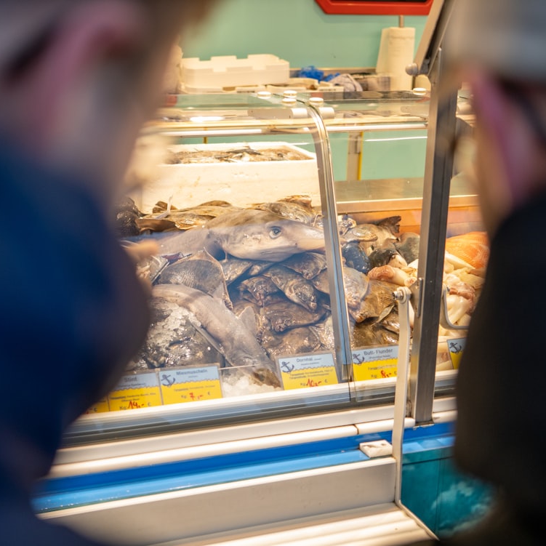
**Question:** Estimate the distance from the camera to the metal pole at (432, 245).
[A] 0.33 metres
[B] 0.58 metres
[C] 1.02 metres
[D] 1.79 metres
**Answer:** [D]

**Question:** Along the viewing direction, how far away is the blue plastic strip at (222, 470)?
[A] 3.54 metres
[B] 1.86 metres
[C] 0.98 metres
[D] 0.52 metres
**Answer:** [B]

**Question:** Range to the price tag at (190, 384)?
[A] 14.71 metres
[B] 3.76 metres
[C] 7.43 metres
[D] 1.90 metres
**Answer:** [D]

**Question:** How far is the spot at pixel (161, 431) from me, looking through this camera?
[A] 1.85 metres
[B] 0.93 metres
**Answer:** [A]

